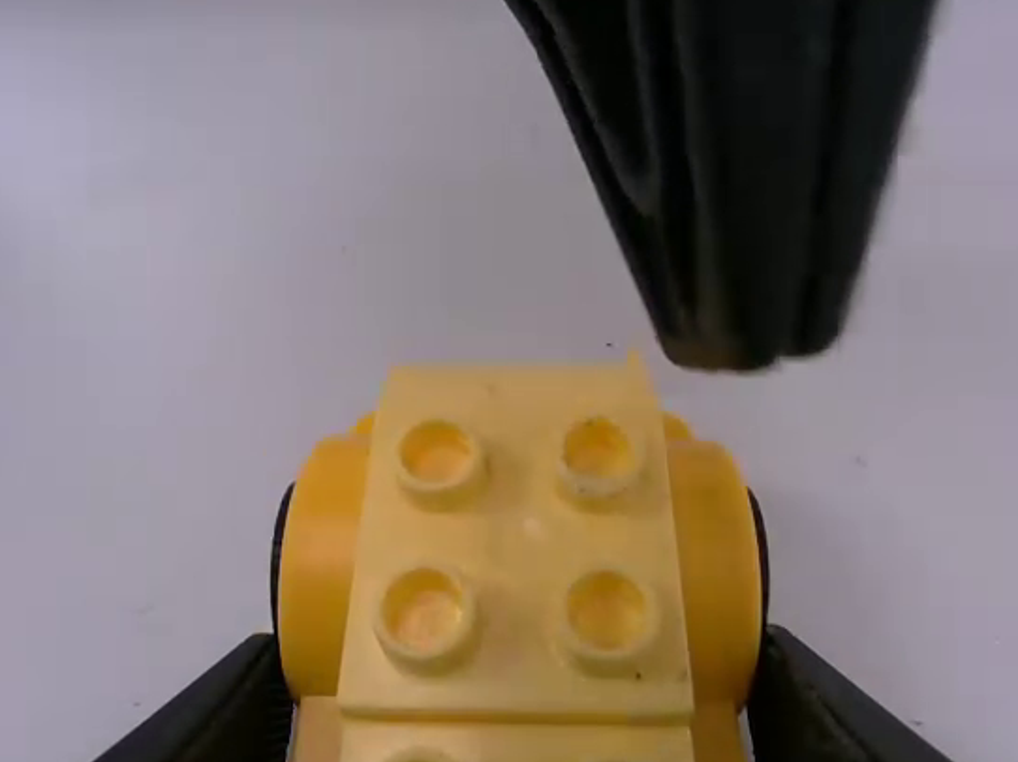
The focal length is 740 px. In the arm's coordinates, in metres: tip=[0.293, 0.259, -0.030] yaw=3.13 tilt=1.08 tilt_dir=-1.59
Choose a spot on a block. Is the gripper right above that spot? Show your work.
Block: pixel (517, 594)
Spot straight below the gripper: (514, 674)
Offset right in the image ~ 0.000 m
Offset up in the image ~ -0.001 m
Image right, in the arm's axes = (cos(yaw), sin(yaw)) = (cos(3.13), sin(3.13)) = (-1.000, 0.012)
Image up, in the arm's axes = (-sin(yaw), cos(yaw)) = (-0.012, -1.000)
Move = offset right * image right + offset up * image up = 0.000 * (-1.000, 0.012) + (-0.001) * (-0.012, -1.000) = (0.000, 0.001) m
Target = tip + move = (0.293, 0.259) + (0.000, 0.001) = (0.293, 0.260) m
Length of the move = sqrt(0.000**2 + 0.001**2) = 0.001 m
Lined up (within 0.02 m)? 0.001 < 0.02, so yes
